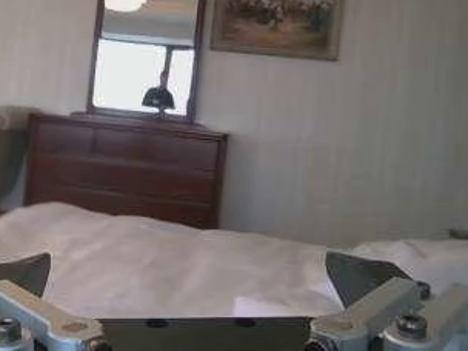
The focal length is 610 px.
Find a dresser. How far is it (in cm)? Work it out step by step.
Pixel: (151, 168)
Opposite edges: (29, 153), (222, 179)
Apparent size = sqrt((222 - 29)^2 + (179 - 153)^2) = 195 px
True size: about 109.5 cm
Depth = focal length * true size / apparent size = 610 * 109.5 / 195 = 342.5 cm
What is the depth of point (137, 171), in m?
3.344
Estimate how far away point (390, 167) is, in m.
3.610
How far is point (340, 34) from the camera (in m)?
3.631
